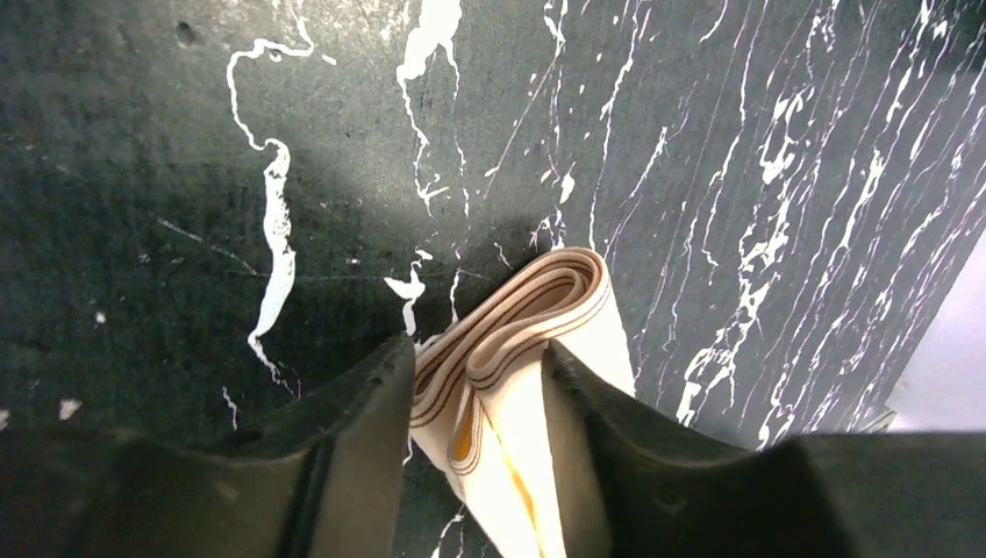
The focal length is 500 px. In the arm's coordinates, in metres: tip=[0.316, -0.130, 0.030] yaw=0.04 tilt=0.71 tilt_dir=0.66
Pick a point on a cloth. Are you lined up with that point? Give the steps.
Cloth: at (477, 412)
Where the gripper would land, going straight down: (475, 343)
Offset right in the image ~ -0.008 m
Offset up in the image ~ -0.014 m
Image right, in the arm's axes = (cos(yaw), sin(yaw)) = (cos(0.04), sin(0.04)) = (0.999, 0.040)
Image up, in the arm's axes = (-sin(yaw), cos(yaw)) = (-0.040, 0.999)
Move = offset right * image right + offset up * image up = -0.008 * (0.999, 0.040) + (-0.014) * (-0.040, 0.999) = (-0.007, -0.014) m
New position = tip + move = (0.316, -0.130) + (-0.007, -0.014) = (0.309, -0.144) m
Length of the move = sqrt((-0.007)**2 + (-0.014)**2) = 0.016 m
Lined up (within 0.02 m)? 0.016 < 0.02, so yes
